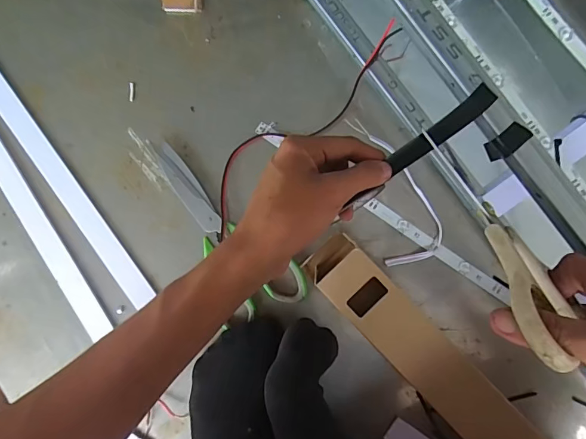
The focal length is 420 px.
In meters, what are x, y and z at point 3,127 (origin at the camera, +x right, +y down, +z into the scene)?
(-0.313, -0.100, 0.455)

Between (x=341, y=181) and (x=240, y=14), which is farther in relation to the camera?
(x=240, y=14)

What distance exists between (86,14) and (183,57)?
11.7 cm

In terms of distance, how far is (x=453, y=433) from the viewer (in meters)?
0.430

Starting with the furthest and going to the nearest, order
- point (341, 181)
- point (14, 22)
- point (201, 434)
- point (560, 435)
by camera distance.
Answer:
point (560, 435)
point (14, 22)
point (201, 434)
point (341, 181)

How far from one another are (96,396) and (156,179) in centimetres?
26.4

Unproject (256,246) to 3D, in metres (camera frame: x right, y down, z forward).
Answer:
(-0.022, 0.017, 0.260)

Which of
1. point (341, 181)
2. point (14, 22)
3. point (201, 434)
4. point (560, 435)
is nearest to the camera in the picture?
point (341, 181)

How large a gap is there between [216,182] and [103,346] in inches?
9.04

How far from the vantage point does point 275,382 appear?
1.228 feet

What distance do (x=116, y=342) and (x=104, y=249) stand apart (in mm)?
232

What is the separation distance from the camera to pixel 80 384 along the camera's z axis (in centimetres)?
24.1

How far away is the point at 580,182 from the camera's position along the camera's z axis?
405 millimetres

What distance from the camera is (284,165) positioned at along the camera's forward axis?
280 millimetres

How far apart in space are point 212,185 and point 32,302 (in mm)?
238

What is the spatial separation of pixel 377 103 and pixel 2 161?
0.408 meters

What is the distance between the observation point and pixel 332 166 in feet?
1.023

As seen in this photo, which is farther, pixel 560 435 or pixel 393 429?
pixel 560 435

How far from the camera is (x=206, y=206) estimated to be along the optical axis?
44.8 cm

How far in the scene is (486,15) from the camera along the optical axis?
47.8cm

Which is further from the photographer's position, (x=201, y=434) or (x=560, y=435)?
(x=560, y=435)

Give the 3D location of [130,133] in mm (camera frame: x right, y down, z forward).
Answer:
(-177, -94, 458)

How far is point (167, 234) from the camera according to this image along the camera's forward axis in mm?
453
